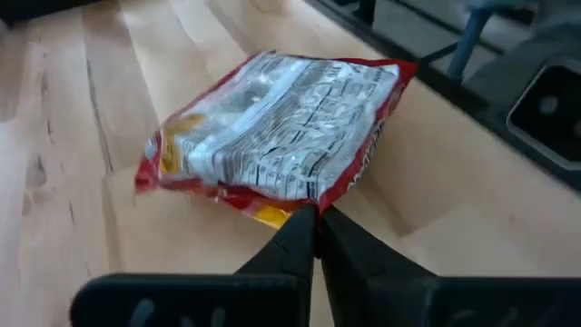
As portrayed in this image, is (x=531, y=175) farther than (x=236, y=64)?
No

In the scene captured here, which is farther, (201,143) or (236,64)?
(236,64)

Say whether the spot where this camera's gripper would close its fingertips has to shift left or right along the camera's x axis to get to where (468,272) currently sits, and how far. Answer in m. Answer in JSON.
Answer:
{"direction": "right", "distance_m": 0.068}

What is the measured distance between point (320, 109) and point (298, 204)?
0.167ft

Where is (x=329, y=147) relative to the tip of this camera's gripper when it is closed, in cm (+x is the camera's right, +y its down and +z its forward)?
(0.5, -2.7, 1.3)

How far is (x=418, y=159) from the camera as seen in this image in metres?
0.170

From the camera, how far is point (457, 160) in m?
0.168

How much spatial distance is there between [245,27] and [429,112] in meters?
0.195

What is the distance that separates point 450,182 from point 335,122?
0.077 metres

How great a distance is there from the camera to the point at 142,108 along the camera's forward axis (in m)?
0.221

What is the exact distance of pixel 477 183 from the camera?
157 mm

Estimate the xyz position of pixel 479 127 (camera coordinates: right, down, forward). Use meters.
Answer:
(0.117, -0.024, 0.182)

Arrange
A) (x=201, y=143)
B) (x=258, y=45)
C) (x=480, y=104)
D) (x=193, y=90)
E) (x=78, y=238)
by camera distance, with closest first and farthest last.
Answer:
(x=201, y=143)
(x=78, y=238)
(x=480, y=104)
(x=193, y=90)
(x=258, y=45)

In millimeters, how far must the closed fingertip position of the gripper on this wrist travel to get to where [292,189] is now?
15

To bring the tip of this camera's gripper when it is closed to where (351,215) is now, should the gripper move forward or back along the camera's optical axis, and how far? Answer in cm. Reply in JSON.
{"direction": "forward", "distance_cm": 4.1}

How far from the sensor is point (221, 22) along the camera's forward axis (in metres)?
0.300

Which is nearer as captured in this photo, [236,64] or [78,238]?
[78,238]

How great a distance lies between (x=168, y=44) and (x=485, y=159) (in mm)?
278

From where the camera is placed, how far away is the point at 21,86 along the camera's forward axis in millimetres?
252

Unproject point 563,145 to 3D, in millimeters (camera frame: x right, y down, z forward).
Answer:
(151, -11, 162)

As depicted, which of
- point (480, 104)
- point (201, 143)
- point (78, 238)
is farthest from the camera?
point (480, 104)

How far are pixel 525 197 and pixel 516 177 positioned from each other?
13mm

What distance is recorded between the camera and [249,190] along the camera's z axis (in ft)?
0.408

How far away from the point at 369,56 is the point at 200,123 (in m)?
0.159

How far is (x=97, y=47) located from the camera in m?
0.287

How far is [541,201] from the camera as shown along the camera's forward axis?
0.148 m

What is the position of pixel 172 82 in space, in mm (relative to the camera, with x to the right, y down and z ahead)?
(-98, -68, 239)
